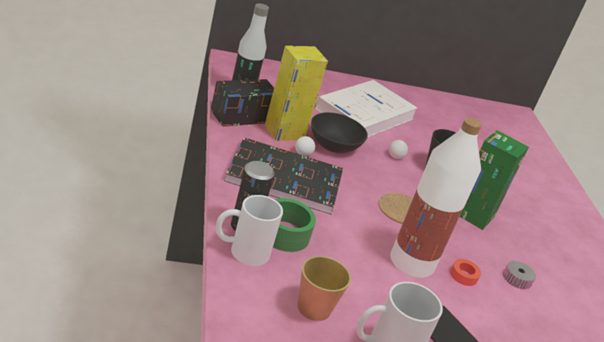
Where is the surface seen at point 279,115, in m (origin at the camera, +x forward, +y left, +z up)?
(1.630, 0.048, 0.120)

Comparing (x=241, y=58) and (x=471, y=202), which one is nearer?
(x=471, y=202)

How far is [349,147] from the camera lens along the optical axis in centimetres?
163.4

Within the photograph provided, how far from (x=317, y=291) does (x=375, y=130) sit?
2.227ft

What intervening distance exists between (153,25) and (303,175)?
2.36m

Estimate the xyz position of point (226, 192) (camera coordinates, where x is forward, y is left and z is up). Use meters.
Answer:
(1.456, 0.146, -0.042)

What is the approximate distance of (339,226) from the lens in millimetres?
1456

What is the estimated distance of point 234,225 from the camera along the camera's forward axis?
135.8 cm

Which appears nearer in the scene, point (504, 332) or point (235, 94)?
point (504, 332)

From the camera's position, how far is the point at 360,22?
76.34 inches

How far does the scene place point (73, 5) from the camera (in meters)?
3.63

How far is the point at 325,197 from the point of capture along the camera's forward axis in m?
1.50

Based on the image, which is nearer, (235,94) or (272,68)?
(235,94)

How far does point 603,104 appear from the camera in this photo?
13.954 ft

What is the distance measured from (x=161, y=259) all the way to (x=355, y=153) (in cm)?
90.7

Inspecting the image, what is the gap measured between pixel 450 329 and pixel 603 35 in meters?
4.58

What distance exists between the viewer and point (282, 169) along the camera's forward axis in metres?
1.53

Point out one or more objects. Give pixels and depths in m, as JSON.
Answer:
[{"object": "ball", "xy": [398, 149], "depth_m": 1.692}, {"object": "bowl", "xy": [337, 132], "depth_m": 1.730}]
